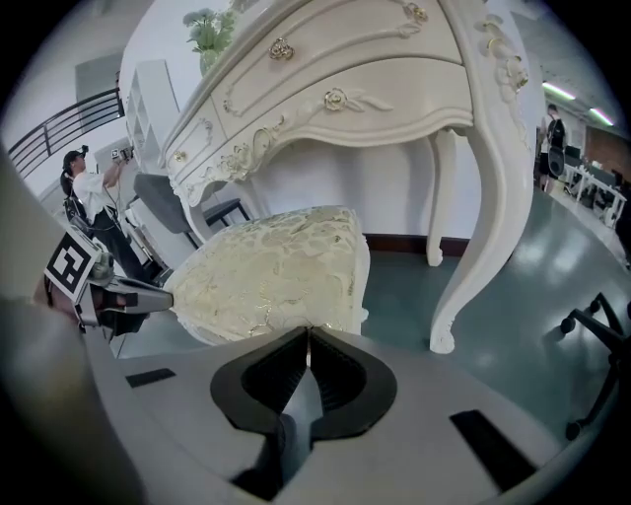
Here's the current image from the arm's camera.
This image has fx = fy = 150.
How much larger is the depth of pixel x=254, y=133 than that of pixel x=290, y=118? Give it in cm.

4 cm

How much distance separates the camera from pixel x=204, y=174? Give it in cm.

32 cm

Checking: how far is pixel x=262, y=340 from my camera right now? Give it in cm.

8 cm

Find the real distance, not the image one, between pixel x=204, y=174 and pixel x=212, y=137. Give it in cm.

11 cm

